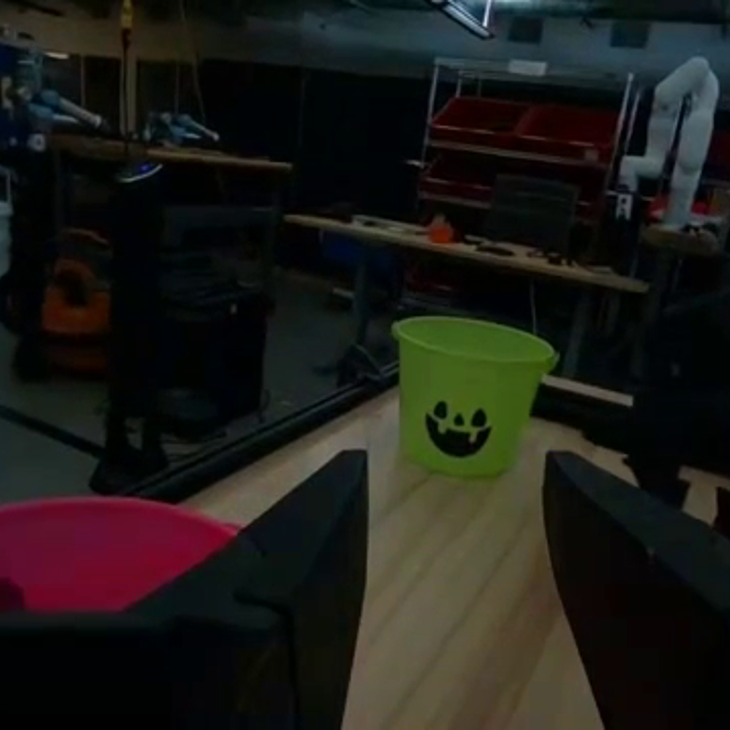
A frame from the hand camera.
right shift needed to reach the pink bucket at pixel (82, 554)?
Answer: No.
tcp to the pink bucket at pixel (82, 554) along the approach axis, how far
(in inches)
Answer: 5.0 inches.
